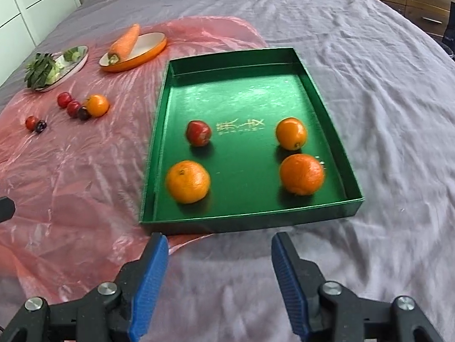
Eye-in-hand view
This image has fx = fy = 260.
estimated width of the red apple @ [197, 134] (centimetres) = 3
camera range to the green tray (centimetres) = 39
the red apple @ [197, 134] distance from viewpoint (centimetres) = 31
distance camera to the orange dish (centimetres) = 56
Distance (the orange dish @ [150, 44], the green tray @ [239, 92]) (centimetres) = 32
